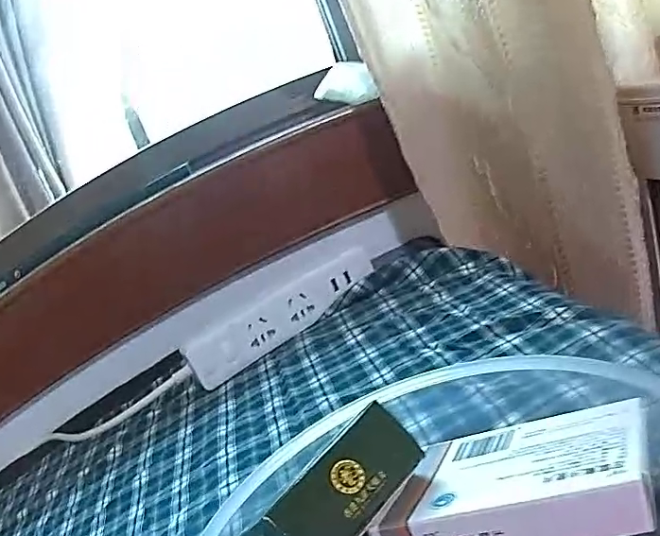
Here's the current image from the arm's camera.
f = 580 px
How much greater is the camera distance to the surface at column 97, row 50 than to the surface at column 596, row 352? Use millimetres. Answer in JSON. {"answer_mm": 1668}
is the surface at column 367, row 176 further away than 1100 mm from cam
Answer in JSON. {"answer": false}
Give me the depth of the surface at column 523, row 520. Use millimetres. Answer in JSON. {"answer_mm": 164}
